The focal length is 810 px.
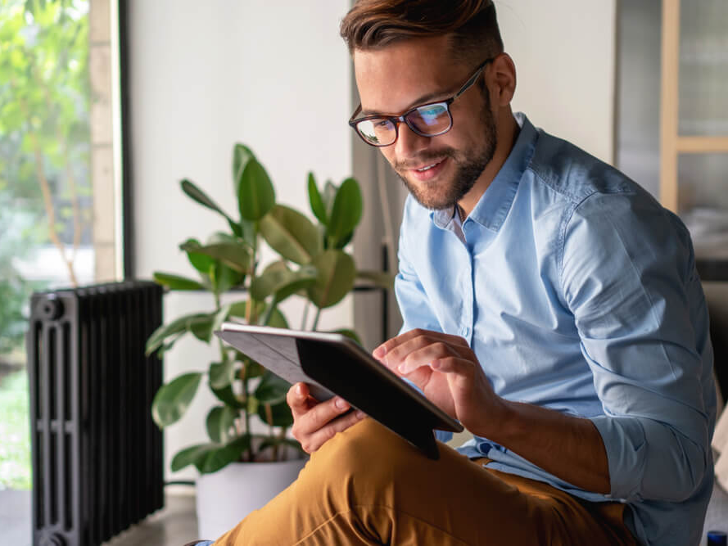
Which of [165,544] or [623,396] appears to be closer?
[623,396]

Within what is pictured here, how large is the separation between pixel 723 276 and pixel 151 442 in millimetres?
1900

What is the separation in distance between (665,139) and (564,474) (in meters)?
1.87

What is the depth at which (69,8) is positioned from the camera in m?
2.73

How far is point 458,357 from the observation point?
3.20 feet

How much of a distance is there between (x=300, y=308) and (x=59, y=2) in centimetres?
130

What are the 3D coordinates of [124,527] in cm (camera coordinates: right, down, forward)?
(-75, 79, 252)

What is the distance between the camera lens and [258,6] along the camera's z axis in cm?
278

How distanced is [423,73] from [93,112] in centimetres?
192

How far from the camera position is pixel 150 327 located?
103 inches

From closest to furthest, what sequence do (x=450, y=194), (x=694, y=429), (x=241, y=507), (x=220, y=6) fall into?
(x=694, y=429) → (x=450, y=194) → (x=241, y=507) → (x=220, y=6)

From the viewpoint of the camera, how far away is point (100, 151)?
2.83m

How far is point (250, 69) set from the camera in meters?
2.80

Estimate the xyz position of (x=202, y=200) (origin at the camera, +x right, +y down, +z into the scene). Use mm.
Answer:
(-451, -202, 2262)

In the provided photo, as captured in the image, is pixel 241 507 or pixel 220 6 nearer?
pixel 241 507

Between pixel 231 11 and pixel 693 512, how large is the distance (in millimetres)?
2263

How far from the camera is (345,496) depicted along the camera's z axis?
0.99 meters

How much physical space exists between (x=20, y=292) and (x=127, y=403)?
0.56m

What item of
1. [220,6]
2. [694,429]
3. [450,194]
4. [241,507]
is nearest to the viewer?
[694,429]

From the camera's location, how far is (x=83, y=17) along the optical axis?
2.78m

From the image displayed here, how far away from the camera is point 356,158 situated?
110 inches

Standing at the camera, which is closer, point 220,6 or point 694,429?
point 694,429

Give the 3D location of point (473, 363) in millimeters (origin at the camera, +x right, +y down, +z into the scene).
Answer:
(133, 110, 979)
